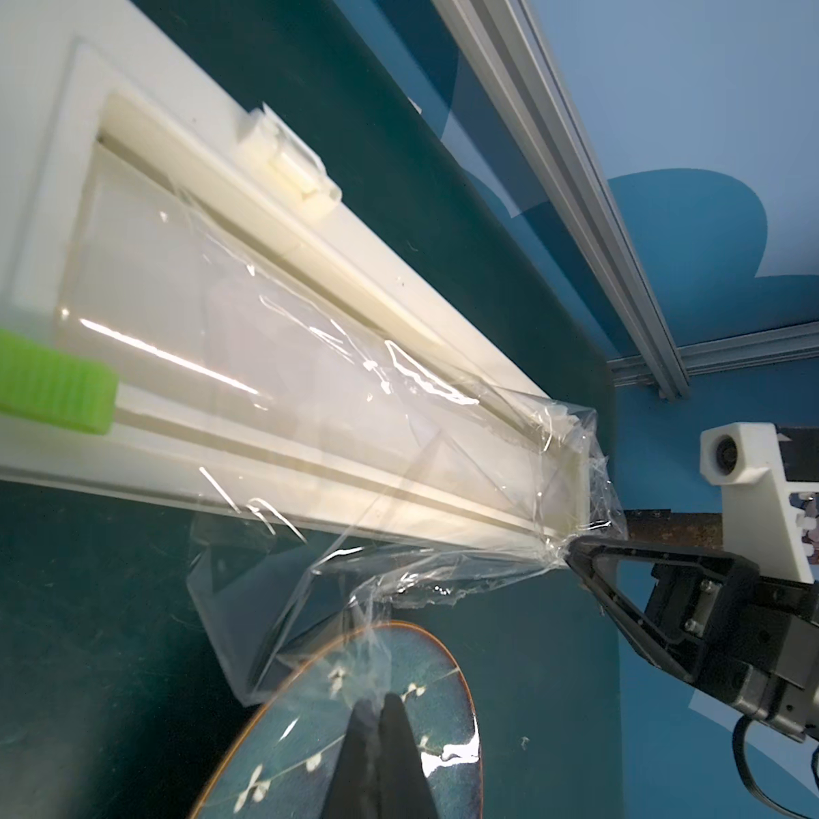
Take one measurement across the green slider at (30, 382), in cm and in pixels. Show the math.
True span: about 1.5 cm
Opposite edges: (21, 418), (41, 344)
Span in pixels = sqrt((41 - 21)^2 + (418 - 344)^2) = 77 px
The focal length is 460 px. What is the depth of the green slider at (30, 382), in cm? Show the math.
Depth = focal length * true span / span in pixels = 460 * 1.5 / 77 = 9.0 cm
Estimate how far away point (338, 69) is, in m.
0.246
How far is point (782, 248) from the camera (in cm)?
43.9
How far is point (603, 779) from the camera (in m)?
0.536
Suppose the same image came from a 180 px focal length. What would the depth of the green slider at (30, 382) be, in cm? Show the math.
Depth = focal length * true span / span in pixels = 180 * 1.5 / 77 = 3.5 cm
